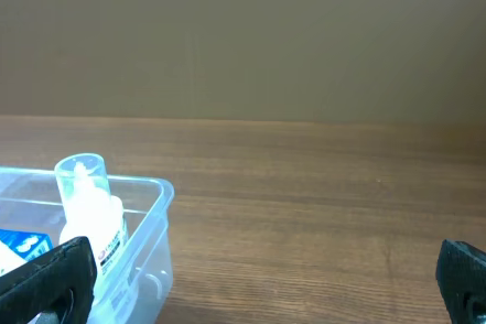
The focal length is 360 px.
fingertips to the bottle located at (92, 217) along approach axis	116mm.
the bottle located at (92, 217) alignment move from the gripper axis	Left by 123mm, down by 83mm.
